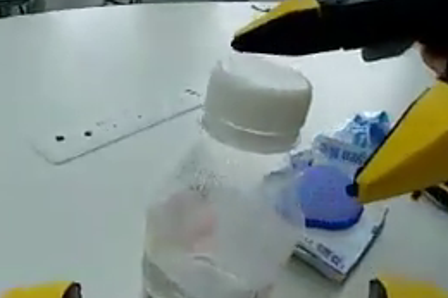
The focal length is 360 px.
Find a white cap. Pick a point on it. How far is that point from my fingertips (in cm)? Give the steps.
Where the fingertips would meet: at (218, 265), depth ≈ 12.4 cm
White cap: at (259, 99), depth ≈ 9.9 cm
Forward = object depth - fingertip depth = 9.9 - 12.4 = -2.5 cm
Right of the fingertips ≈ 1.2 cm
Down from the fingertips ≈ -5.8 cm
Straight-line distance = sqrt(forward^2 + right^2 + down^2) = sqrt((-2.5)^2 + 1.2^2 + (-5.8)^2) = 6.4 cm
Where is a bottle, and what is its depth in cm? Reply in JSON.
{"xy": [224, 223], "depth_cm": 11.2}
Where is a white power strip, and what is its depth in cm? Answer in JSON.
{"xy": [61, 145], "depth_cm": 34.9}
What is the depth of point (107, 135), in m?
0.388
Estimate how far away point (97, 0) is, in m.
3.335
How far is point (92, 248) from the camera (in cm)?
24.5
